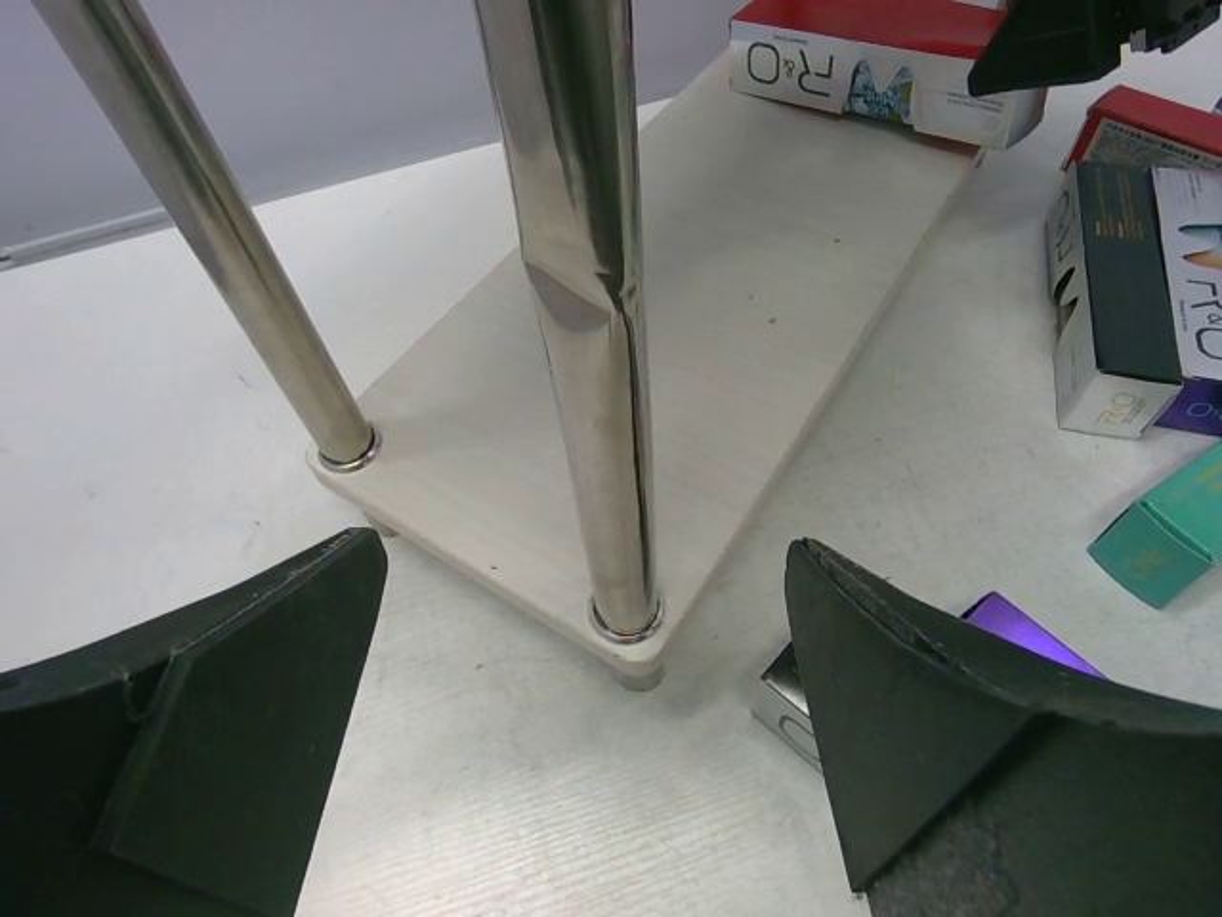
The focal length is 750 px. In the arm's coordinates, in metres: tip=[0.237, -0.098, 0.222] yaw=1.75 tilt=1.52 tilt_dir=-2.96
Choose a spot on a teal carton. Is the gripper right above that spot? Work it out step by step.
Teal carton: at (1165, 539)
Spot straight below the gripper: (632, 801)
Gap right in the picture ≈ 0.236 m
Gap up in the picture ≈ 0.096 m
Picture right, in the arm's axes = (cos(yaw), sin(yaw)) = (cos(1.75), sin(1.75)) = (-0.178, 0.984)
Picture up, in the arm's axes = (-sin(yaw), cos(yaw)) = (-0.984, -0.178)
Move = gap right · picture right + gap up · picture up = 0.236 · (-0.178, 0.984) + 0.096 · (-0.984, -0.178) = (-0.136, 0.215) m
Goal = tip + move = (0.237, -0.098) + (-0.136, 0.215) = (0.101, 0.117) m
Distance to move = √((-0.136)² + 0.215²) = 0.254 m
Lined up (within 0.02 m)? 0.254 ≥ 0.02, so no
